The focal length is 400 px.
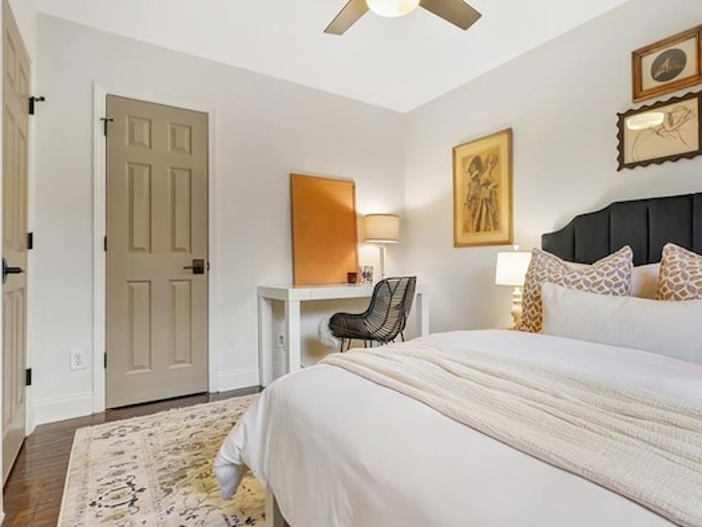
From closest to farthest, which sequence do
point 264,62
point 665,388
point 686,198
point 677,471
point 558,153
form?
point 677,471, point 665,388, point 686,198, point 558,153, point 264,62

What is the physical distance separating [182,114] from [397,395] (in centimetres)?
287

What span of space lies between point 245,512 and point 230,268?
200 centimetres

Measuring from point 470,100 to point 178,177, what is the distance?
2480mm

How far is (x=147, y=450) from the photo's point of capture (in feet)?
7.15

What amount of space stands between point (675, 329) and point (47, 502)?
255 cm

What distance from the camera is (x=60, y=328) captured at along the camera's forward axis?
8.93 ft

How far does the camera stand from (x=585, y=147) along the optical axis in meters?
2.58

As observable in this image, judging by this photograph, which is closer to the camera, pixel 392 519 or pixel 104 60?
pixel 392 519

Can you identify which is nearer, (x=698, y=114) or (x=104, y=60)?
(x=698, y=114)

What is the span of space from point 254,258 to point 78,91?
1.60 meters

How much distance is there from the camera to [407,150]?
424 cm

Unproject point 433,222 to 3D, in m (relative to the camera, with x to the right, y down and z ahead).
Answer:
(0.82, -0.40, 3.90)

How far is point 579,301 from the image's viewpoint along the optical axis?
1.67 m

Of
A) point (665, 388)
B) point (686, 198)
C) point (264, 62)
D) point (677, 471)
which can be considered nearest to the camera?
point (677, 471)

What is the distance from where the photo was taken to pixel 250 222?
3.39m

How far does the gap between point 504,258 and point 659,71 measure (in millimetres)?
1398

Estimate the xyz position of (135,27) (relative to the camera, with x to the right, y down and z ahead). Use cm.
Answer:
(-145, -160, 285)

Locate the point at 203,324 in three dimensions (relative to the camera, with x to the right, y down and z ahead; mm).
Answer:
(-1112, 466, 3178)

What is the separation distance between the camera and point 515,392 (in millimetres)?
1019

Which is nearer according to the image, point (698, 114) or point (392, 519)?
point (392, 519)

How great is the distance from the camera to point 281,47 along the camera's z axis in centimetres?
307

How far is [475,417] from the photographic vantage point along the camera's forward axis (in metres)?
0.89
